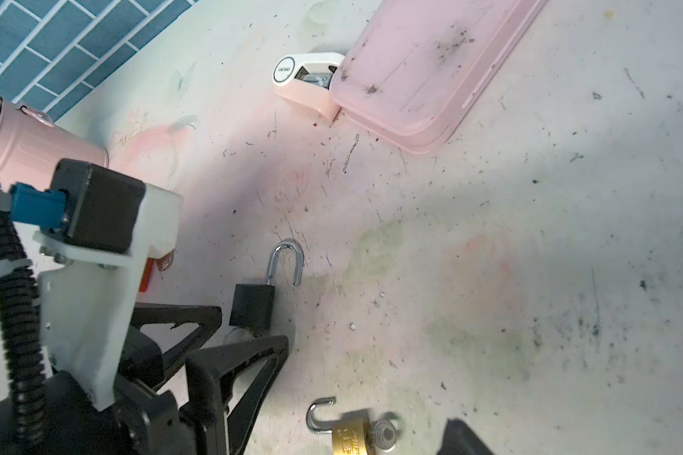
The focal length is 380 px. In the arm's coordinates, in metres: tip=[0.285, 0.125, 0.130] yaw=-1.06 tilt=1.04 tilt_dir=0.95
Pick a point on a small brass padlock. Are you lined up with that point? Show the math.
Small brass padlock: pixel (355, 446)
Where the gripper would land if lowered vertically: (449, 425)
Gap right in the picture: about -0.047 m
Gap up in the picture: about -0.009 m
Picture right, in the arm's axes = (cos(yaw), sin(yaw)) = (cos(-1.06), sin(-1.06)) = (0.489, -0.872)
Picture up, in the arm's axes = (-sin(yaw), cos(yaw)) = (0.872, 0.489)
Move = gap right * picture right + gap up * picture up = -0.047 * (0.489, -0.872) + (-0.009) * (0.872, 0.489) = (-0.031, 0.037) m
Goal = tip + move = (0.285, 0.125) + (-0.031, 0.037) = (0.254, 0.162) m
Distance to move = sqrt((-0.031)^2 + 0.037^2) = 0.048 m
Lined up (within 0.02 m)? 0.048 >= 0.02, so no
